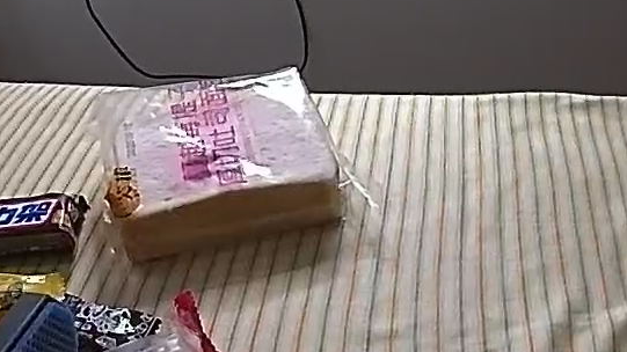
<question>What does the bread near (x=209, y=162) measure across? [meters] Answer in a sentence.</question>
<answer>The bread near (x=209, y=162) is roughly 0.107 meters across.</answer>
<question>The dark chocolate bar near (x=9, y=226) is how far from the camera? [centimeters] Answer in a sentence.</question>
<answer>The distance between the lens and the dark chocolate bar near (x=9, y=226) is 30.4 centimeters.</answer>
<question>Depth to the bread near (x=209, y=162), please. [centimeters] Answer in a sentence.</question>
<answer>Measured from the camera, the bread near (x=209, y=162) is 32.4 centimeters away.</answer>
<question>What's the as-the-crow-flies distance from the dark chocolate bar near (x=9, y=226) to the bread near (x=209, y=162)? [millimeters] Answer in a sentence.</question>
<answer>The dark chocolate bar near (x=9, y=226) and the bread near (x=209, y=162) are 102 millimeters apart.</answer>
